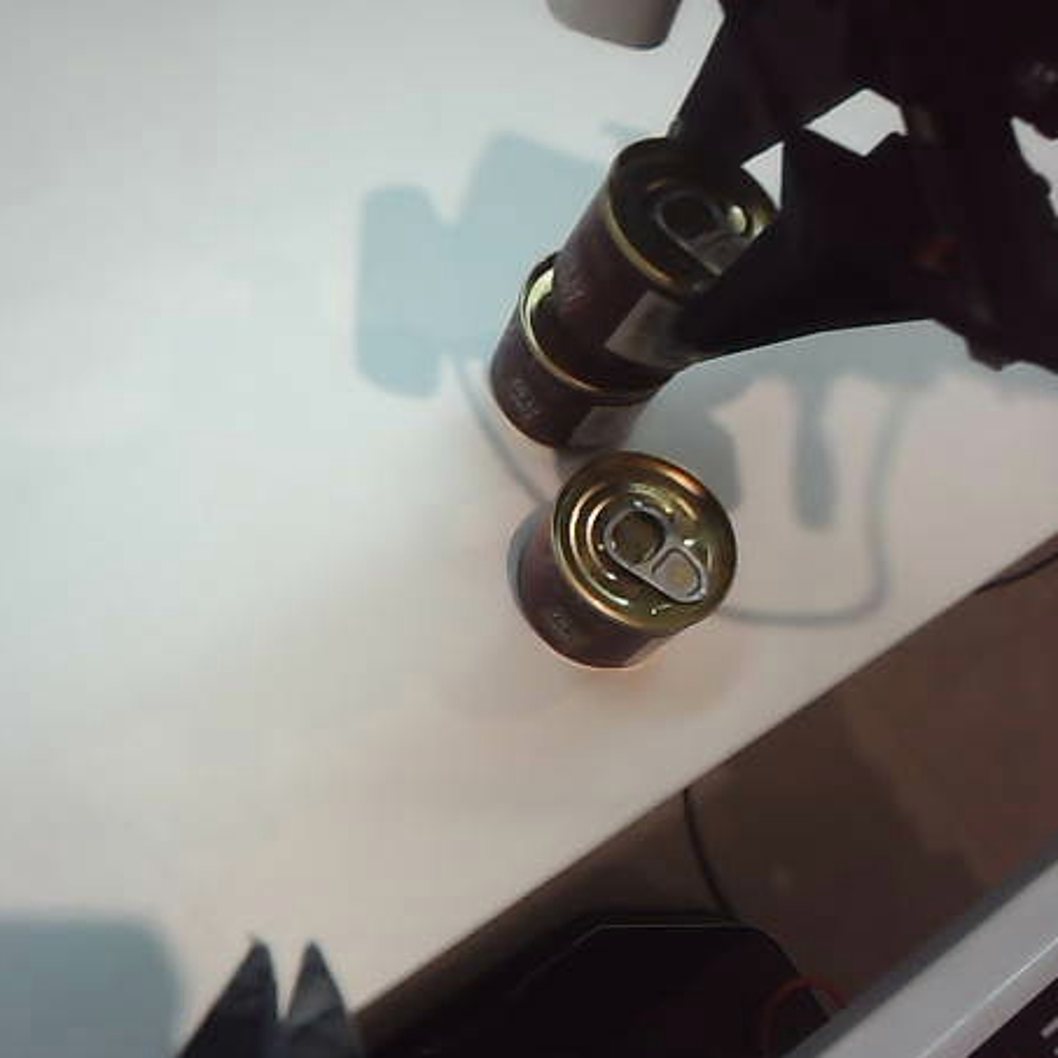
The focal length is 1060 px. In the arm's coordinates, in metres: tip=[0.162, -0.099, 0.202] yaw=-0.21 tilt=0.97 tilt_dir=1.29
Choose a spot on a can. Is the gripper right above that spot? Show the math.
Can: pixel (629, 559)
Spot straight below the gripper: (253, 1053)
Offset right in the image ≈ 0.092 m
Offset up in the image ≈ 0.124 m
Image right, in the arm's axes = (cos(yaw), sin(yaw)) = (cos(-0.21), sin(-0.21)) = (0.978, -0.208)
Image up, in the arm's axes = (-sin(yaw), cos(yaw)) = (0.208, 0.978)
Move = offset right × image right + offset up × image up = 0.092 × (0.978, -0.208) + 0.124 × (0.208, 0.978) = (0.116, 0.102) m
New position = tip + move = (0.162, -0.099) + (0.116, 0.102) = (0.278, 0.003) m
Length of the move = √(0.116² + 0.102²) = 0.154 m
Lined up (within 0.02 m)? 0.154 ≥ 0.02, so no
